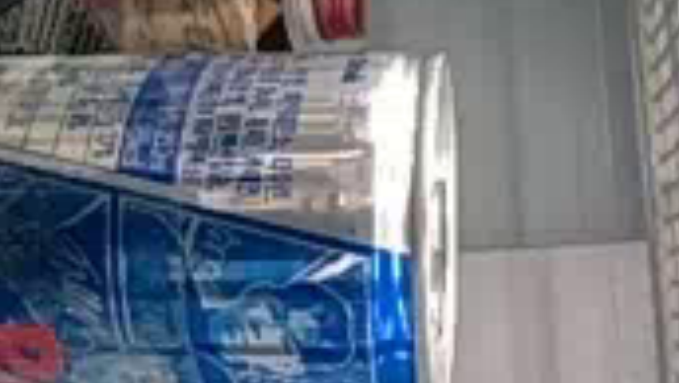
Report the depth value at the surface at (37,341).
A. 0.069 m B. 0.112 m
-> B
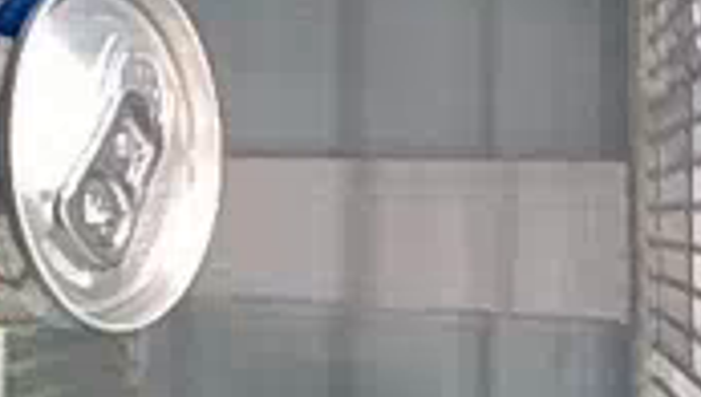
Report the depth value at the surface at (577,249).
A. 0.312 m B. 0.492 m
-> B
